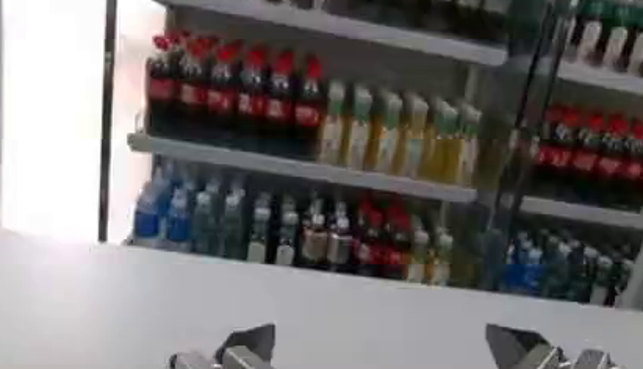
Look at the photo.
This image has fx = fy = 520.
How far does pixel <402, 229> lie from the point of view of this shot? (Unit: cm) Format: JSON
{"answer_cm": 137.2}
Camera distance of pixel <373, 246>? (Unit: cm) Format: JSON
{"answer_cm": 137.5}
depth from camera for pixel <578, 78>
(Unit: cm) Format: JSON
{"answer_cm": 128.2}
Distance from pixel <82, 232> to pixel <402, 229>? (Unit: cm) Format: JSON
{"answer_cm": 131.7}
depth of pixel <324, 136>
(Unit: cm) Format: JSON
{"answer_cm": 130.8}
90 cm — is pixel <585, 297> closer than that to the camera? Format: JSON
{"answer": false}
